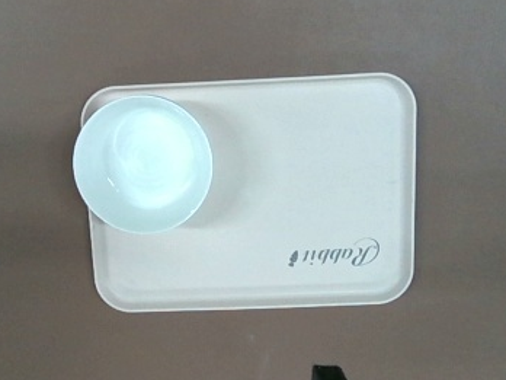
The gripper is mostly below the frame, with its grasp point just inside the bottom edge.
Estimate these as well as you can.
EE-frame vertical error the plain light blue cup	Up 4 cm
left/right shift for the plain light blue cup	Left 3 cm
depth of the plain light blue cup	52 cm
